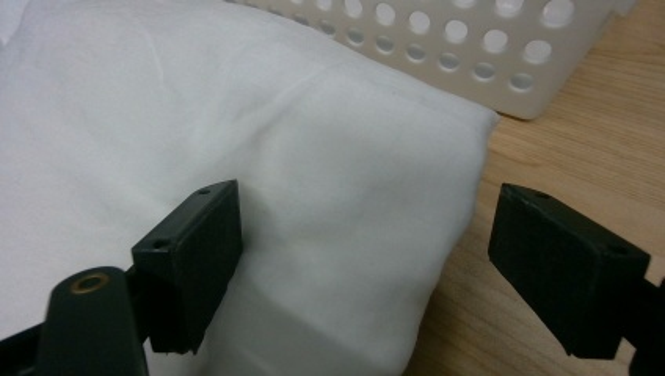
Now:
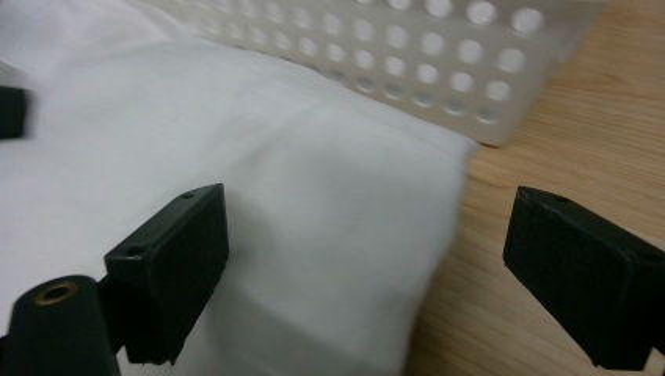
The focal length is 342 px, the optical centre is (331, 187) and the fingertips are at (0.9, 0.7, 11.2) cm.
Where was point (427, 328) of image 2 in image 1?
[441, 313]
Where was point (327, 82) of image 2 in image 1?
[334, 45]
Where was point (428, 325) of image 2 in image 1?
[442, 310]
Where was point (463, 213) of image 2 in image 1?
[484, 192]
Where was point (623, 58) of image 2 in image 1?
out of view
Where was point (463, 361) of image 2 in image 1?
[479, 351]
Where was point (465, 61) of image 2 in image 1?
[501, 16]
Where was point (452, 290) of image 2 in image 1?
[469, 273]
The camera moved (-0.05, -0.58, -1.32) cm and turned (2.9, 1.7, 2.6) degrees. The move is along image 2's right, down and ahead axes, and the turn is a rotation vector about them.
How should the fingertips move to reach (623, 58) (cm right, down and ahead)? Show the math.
Match in image 1: out of view, so can't triangulate
Depth ≈ 19.5 cm
Right of the camera ≈ 16.8 cm
Down from the camera ≈ -7.4 cm
Offset = (right, down, depth) − fingertips = (16.8, -7.4, 19.5) − (0.9, 0.7, 11.2) = (15.9, -8.1, 8.3) cm
Between the fingers? no
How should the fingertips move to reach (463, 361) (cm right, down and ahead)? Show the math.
Match in image 1: (479, 351)
Lens distortion: small
With the camera's turn undone = (479, 351) rotated by (-2.9, -1.7, -2.6) degrees = (478, 364)
Parallax in x = 478 − 463 = 15 px
Pixels from centre = 478 − 331 = 147 px
Depth = (focal length × move right − pixels from centre × move ahead) ÷ parallax = (342 × (-0.05) − 147 × (-1.32)) ÷ 15 = (-17.1 − (-194.04)) ÷ 15 = 176.94 ÷ 15 = 11.8 cm
Right of the camera = (x − centre x) × depth ÷ focal length = (463 − 331) × 11.8 ÷ 342 = 4.6 cm
Down from the camera = (y − centre y) × depth ÷ focal length = (361 − 187) × 11.8 ÷ 342 = 6.0 cm
Offset = (right, down, depth) − fingertips = (4.6, 6.0, 11.8) − (0.9, 0.7, 11.2) = (3.7, 5.3, 0.6) cm
Between the fingers? no
